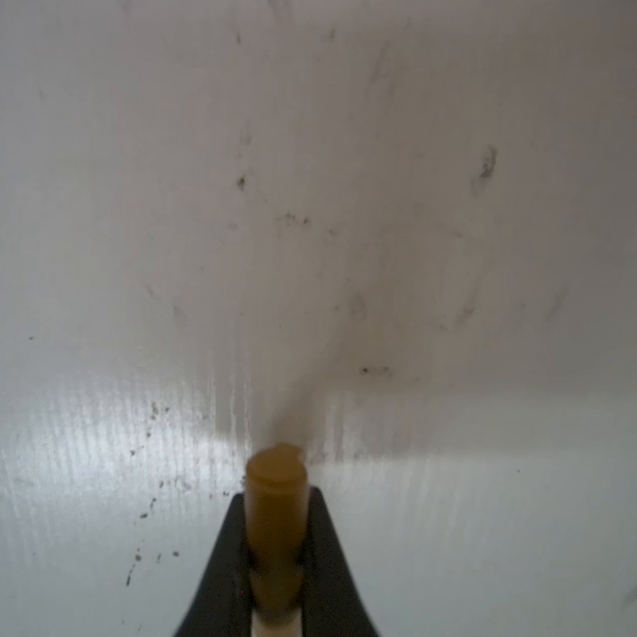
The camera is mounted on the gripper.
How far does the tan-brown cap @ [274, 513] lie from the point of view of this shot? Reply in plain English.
Maybe 0.079 m.
